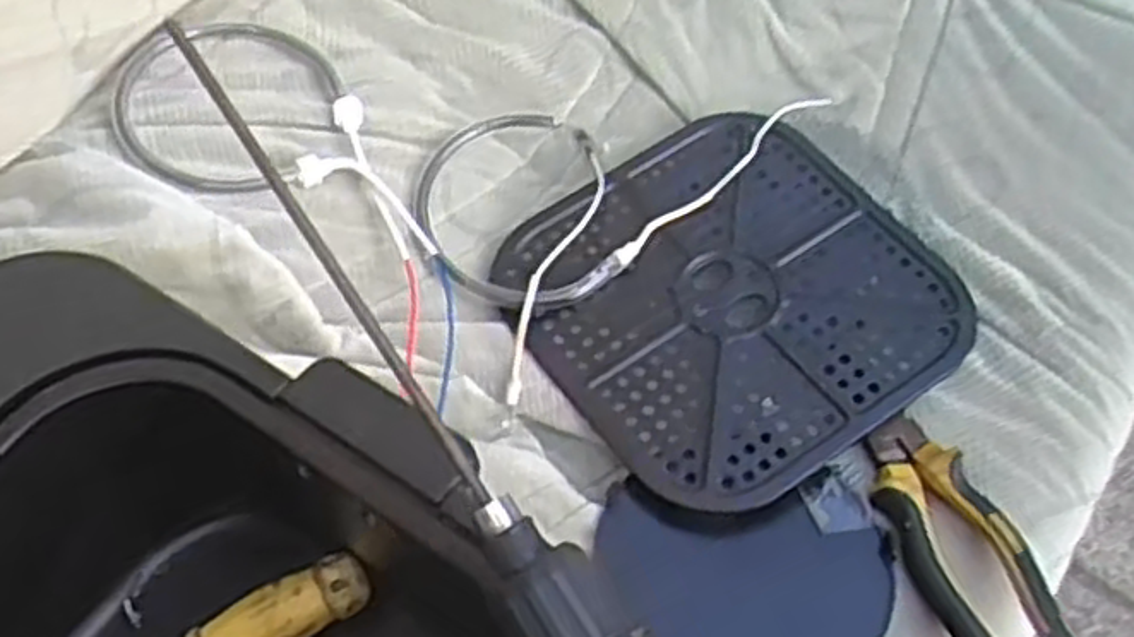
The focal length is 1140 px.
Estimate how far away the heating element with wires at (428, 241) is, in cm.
66.1
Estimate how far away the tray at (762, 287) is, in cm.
64.0
